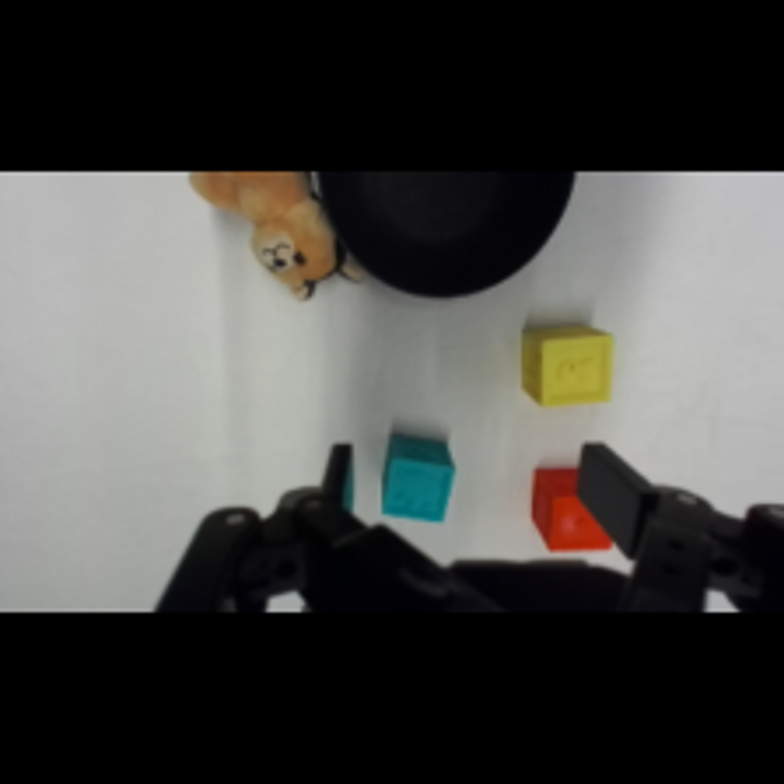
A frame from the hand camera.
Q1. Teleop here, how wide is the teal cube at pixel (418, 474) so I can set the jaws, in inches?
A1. Maybe 2.2 inches.

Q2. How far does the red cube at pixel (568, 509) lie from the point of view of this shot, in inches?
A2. 14.7 inches or so.

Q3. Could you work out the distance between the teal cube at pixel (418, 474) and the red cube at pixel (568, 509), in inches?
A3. Estimated: 5.4 inches.

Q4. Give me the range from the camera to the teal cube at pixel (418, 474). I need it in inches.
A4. It's roughly 14.5 inches from the lens.

